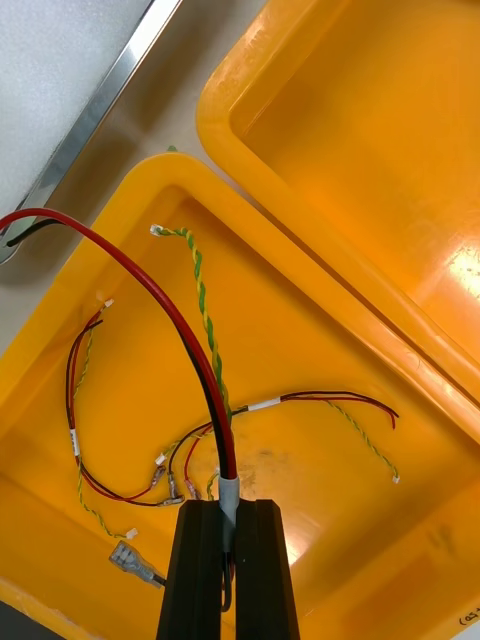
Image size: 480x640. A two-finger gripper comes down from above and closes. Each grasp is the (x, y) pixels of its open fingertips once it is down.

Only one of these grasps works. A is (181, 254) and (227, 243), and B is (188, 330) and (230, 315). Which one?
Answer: B

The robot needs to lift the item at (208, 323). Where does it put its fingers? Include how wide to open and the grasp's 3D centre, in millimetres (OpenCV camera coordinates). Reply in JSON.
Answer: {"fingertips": [[171, 312], [236, 297]], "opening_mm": 45, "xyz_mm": [-18, -10, 264]}

